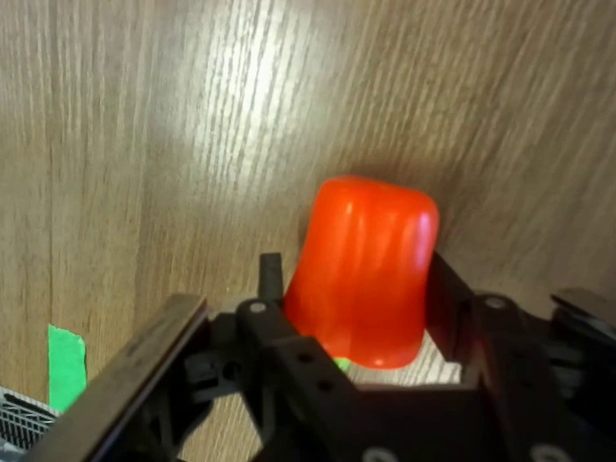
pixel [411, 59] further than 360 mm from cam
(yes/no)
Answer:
No
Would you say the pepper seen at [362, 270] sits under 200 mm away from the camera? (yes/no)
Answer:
Yes
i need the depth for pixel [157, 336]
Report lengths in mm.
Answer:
108 mm
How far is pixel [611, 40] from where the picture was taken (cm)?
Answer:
14.4 cm
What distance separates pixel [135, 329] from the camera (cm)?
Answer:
22.4 cm
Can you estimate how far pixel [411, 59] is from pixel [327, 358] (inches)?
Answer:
4.1 in
